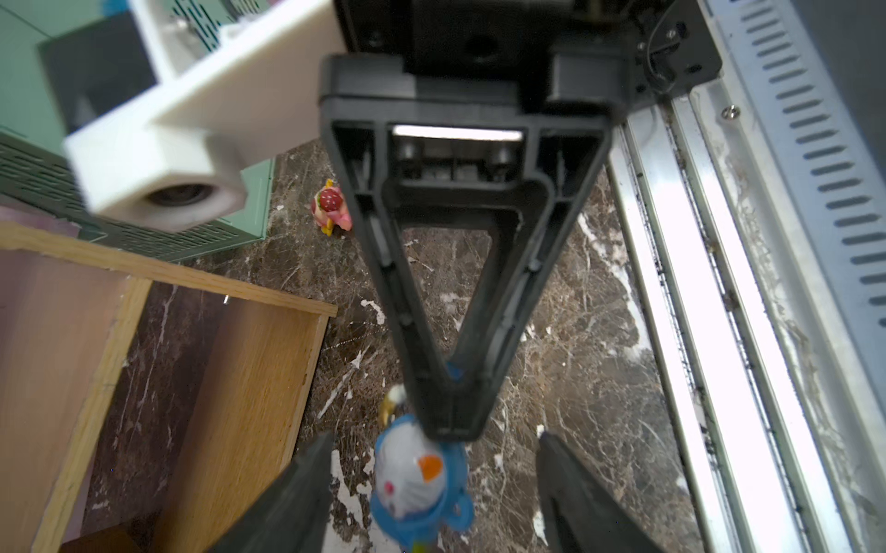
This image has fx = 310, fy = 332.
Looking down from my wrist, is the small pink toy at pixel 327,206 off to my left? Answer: yes
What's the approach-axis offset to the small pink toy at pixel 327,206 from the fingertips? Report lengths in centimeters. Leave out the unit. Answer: 23.8
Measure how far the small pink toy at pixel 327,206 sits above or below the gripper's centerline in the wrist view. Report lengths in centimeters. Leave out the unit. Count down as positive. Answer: -0.7
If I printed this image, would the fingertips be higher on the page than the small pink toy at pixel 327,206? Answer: no
